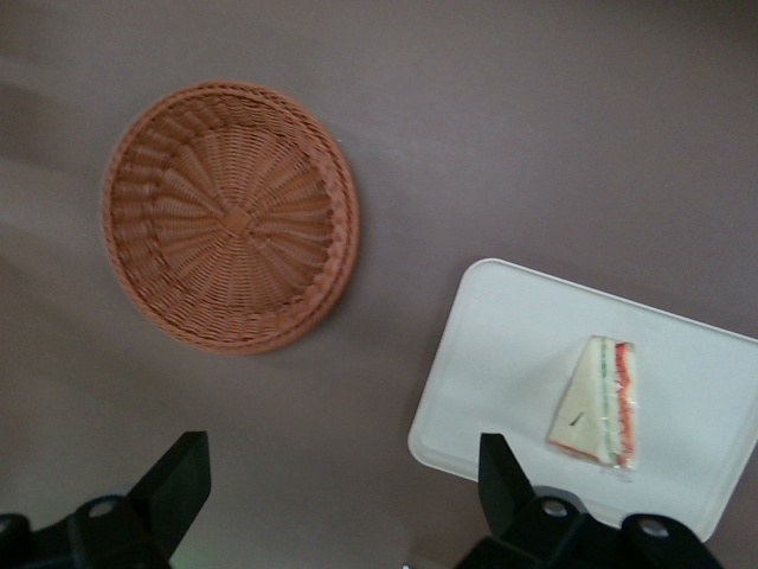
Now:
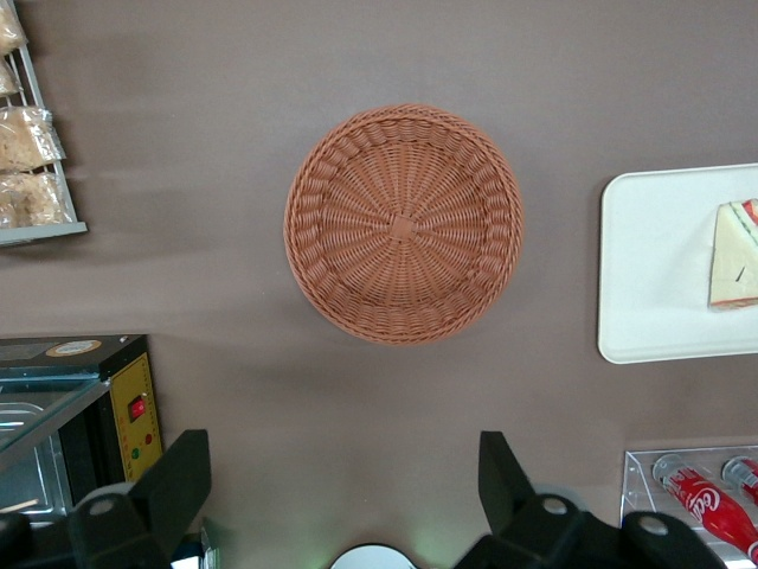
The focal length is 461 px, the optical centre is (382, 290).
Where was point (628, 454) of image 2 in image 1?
[405, 567]
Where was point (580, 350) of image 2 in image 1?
[391, 432]
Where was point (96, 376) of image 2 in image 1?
out of view
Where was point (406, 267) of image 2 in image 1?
[231, 265]
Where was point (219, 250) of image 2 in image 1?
[54, 172]
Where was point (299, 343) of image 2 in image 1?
[101, 301]
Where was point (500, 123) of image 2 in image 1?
[381, 153]
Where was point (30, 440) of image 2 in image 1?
out of view
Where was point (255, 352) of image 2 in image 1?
[54, 292]
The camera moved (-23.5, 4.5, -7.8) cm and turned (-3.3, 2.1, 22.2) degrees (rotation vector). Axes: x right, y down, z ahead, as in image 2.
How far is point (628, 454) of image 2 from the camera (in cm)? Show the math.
In image 1: (405, 567)
Lens distortion: small
With the camera's turn undone = (405, 567) rotated by (3.3, -2.1, -22.2) degrees = (482, 507)
Parallax in x = 482 − 628 = -146 px
Pixels from centre = 482 − 382 = 100 px
Depth = (focal length × move right − pixels from centre × move ahead) ÷ parallax = (461 × (-23.5) − 100 × (-7.8)) ÷ (-146) = (-10833.5 − (-780)) ÷ (-146) = -10053.5 ÷ (-146) = 68.9 cm
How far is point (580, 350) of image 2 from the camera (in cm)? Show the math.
In image 1: (391, 432)
Lens distortion: small
With the camera's turn undone = (391, 432) rotated by (3.3, -2.1, -22.2) degrees = (422, 393)
Parallax in x = 422 − 580 = -158 px
Pixels from centre = 422 − 382 = 40 px
Depth = (focal length × move right − pixels from centre × move ahead) ÷ parallax = (461 × (-23.5) − 40 × (-7.8)) ÷ (-158) = (-10833.5 − (-312)) ÷ (-158) = -10521.5 ÷ (-158) = 66.6 cm
